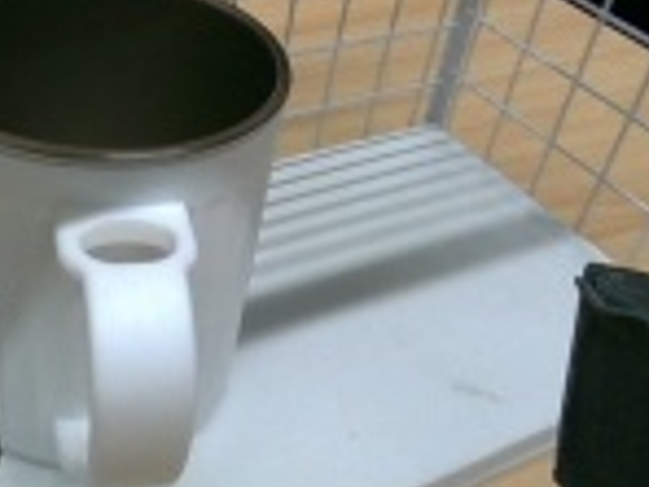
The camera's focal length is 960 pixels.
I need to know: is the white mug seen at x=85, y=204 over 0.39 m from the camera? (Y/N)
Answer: N
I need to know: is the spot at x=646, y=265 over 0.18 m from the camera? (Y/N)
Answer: Y
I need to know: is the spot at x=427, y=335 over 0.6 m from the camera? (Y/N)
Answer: N
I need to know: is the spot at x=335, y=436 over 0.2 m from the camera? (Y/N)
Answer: Y
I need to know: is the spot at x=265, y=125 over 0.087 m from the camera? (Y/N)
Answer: Y
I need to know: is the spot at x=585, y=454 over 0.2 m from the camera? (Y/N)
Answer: N
